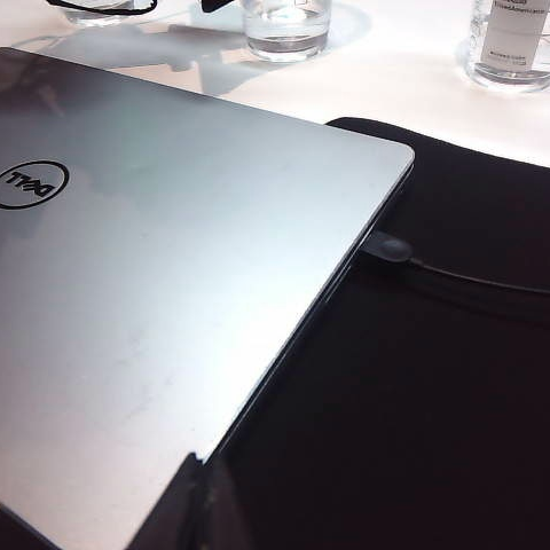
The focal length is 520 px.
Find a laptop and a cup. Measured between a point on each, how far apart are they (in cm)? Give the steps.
Laptop: at (114, 245), depth ≈ 22.5 cm
Cup: at (287, 31), depth ≈ 37.8 cm
Difference in the image plane ≈ 18.3 cm
Depth difference = 37.8 - 22.5 = 15.3 cm
Straight-line distance = √(difference in the image plane² + depth difference²) = √(18.3² + 15.3²) = 23.9 cm
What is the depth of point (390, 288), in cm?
22.5
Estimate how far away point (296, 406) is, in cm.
18.8
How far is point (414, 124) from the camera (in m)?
0.326
